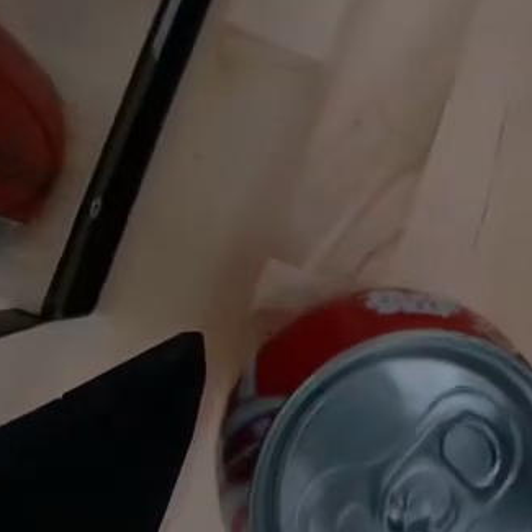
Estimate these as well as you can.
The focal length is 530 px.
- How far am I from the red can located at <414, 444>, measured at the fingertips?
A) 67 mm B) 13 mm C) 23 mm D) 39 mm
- C)
